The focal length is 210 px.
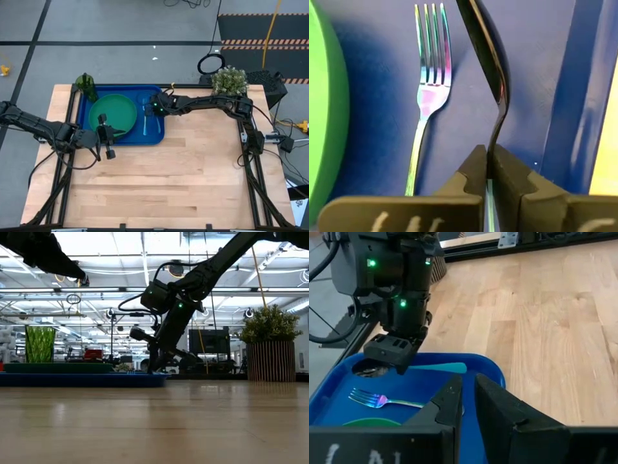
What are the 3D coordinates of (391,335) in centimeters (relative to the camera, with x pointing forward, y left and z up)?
(30.7, 10.9, 1.9)

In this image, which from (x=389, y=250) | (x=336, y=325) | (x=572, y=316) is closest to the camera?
(x=389, y=250)

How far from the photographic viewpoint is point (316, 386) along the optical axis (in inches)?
68.57

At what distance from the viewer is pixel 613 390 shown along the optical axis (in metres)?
0.300

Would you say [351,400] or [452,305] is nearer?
[351,400]

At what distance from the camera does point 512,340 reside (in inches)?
15.86

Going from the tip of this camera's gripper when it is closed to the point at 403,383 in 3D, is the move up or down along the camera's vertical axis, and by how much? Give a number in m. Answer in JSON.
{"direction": "down", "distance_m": 0.047}

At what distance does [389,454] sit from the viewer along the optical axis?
35 millimetres

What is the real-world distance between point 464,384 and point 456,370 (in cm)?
3.4

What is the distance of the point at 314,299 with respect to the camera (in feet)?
9.948

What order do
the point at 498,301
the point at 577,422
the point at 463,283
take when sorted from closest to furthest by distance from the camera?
the point at 577,422 < the point at 498,301 < the point at 463,283

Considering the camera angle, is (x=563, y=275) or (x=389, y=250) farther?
(x=563, y=275)

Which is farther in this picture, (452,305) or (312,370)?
(312,370)

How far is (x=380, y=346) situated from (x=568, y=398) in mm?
271

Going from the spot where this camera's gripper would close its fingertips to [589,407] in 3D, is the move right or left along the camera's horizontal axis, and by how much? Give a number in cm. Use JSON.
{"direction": "right", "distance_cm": 16.7}

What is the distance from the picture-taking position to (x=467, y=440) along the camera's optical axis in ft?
0.965

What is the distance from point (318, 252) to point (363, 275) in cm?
596.4

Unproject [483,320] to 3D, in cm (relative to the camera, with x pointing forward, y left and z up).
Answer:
(45.8, -4.3, 5.9)

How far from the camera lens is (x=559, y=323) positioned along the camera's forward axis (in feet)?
1.326

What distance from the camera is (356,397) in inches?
14.57

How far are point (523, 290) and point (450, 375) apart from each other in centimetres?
27.4

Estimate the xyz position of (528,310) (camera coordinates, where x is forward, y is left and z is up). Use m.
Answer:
(0.446, -0.134, 0.077)

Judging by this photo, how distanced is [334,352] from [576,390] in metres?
2.252

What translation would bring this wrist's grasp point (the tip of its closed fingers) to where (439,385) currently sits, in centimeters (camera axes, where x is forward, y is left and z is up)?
(25.7, 4.5, -4.6)

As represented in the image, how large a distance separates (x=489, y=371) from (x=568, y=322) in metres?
0.181

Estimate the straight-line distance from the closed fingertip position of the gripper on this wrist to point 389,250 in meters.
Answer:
0.205

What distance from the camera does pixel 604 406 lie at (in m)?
0.288
